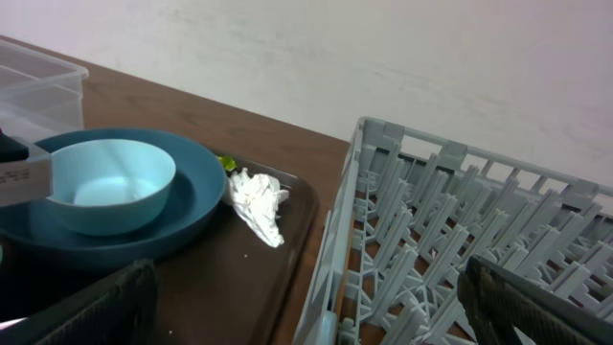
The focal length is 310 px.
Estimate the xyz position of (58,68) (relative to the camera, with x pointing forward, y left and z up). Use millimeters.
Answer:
(368, 293, 122)

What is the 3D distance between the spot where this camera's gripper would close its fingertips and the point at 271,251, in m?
0.24

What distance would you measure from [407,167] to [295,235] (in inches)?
8.82

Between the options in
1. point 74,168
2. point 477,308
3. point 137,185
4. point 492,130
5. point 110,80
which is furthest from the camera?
point 110,80

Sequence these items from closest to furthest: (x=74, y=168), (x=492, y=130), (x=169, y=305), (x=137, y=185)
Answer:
1. (x=169, y=305)
2. (x=74, y=168)
3. (x=137, y=185)
4. (x=492, y=130)

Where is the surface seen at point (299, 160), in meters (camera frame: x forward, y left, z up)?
(0.514, 0.007, 0.017)

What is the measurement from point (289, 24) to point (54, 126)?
1.276 ft

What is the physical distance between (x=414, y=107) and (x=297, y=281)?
401 mm

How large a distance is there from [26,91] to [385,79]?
19.49 inches

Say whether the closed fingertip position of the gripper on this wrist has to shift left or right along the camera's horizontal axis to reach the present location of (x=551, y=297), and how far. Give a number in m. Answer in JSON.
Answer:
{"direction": "right", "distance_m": 0.053}

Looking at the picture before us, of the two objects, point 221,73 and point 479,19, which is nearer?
point 479,19

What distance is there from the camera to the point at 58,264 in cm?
23.6

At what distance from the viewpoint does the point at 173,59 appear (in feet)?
2.08

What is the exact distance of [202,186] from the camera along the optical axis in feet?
1.18

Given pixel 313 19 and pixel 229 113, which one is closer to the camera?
pixel 313 19

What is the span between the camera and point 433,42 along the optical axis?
0.51 metres

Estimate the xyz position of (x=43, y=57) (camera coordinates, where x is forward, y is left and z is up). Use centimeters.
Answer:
(37.1, 31.4, 13.7)

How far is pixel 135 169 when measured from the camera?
1.165 ft

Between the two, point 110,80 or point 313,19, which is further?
point 110,80

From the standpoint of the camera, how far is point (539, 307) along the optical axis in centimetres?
6.4

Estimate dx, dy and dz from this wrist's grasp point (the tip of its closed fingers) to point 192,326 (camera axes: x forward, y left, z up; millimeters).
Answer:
(146, 87, -87)

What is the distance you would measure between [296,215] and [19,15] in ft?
2.55

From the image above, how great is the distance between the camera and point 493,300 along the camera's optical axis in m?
0.08

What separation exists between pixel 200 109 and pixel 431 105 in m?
0.43

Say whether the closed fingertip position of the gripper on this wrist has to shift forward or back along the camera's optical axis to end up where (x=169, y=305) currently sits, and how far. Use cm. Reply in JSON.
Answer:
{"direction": "forward", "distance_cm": 15.6}

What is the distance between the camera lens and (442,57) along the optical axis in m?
0.52

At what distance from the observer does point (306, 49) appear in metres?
0.56
